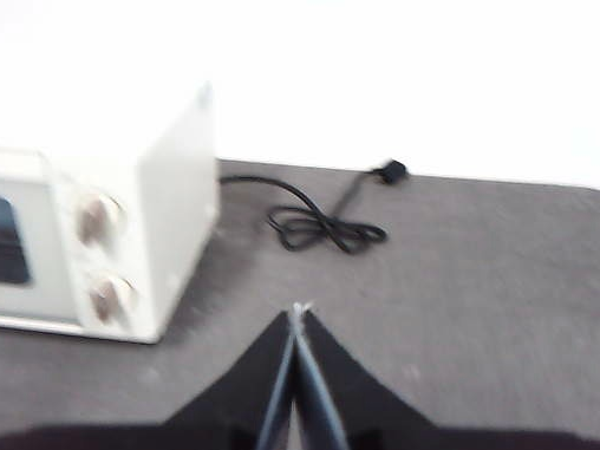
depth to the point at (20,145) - 35 centimeters
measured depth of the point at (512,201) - 72 centimeters
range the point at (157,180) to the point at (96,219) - 5 centimeters
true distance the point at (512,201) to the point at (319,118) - 29 centimeters
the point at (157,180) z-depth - 40 centimeters
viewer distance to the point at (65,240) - 40 centimeters
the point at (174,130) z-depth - 42 centimeters
